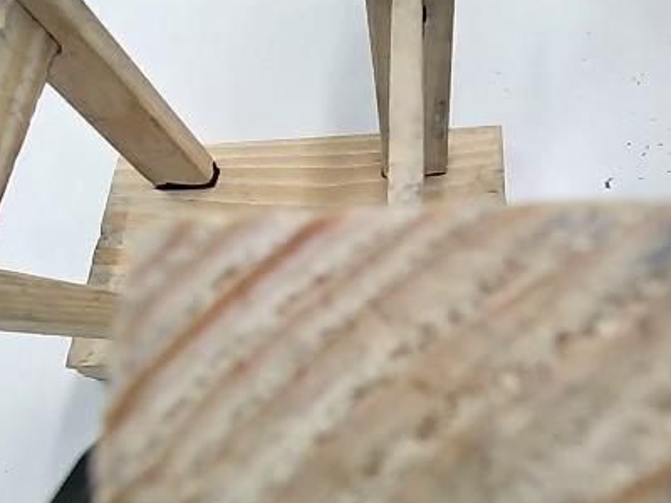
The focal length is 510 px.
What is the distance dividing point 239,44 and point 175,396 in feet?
1.214

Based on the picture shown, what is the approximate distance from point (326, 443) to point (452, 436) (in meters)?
0.014

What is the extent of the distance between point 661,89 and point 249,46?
280 mm

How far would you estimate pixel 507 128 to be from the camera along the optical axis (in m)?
0.308

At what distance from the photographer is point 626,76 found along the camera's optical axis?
300mm

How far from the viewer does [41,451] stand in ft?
0.994

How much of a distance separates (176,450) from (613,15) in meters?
0.372

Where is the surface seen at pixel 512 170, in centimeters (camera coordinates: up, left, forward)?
(4.9, -10.7, 29.7)

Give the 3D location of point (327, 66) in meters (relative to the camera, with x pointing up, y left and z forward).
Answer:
(0.129, 0.004, 0.358)

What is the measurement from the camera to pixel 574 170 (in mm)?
288

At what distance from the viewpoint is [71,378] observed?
1.034 ft

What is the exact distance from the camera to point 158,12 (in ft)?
1.361

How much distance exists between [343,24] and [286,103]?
2.97 inches

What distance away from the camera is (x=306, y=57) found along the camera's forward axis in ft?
1.196

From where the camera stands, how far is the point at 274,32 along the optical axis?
14.96 inches

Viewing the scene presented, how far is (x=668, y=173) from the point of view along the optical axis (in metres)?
0.272

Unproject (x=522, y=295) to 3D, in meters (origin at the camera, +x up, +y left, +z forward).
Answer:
(-0.005, -0.022, 0.057)

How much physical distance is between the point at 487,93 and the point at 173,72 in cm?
22.6
